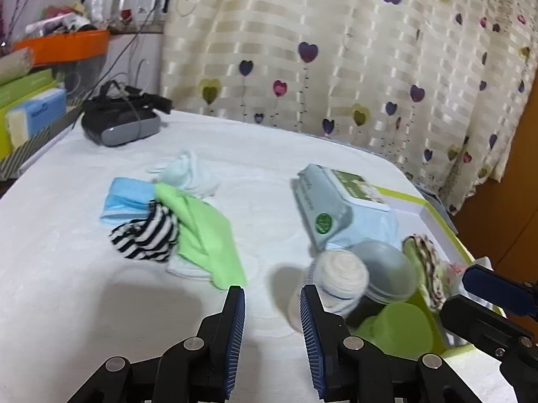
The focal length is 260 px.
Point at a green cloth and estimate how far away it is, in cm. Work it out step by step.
Position in the image: (207, 243)
Edge pixels: (185, 192), (224, 289)
Span in the image = sqrt((224 - 185)^2 + (289 - 192)^2) = 105 px
Actual span: about 9.3 cm
Distance = focal length * actual span / span in the image = 260 * 9.3 / 105 = 23.0 cm
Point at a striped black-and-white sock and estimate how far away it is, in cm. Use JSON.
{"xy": [146, 234], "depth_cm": 18.9}
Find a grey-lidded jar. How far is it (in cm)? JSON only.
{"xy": [389, 272], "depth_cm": 21.1}
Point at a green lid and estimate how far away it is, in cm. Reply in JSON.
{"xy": [403, 326], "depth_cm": 16.6}
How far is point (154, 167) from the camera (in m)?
0.346
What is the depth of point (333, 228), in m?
0.275
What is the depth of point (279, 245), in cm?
28.9
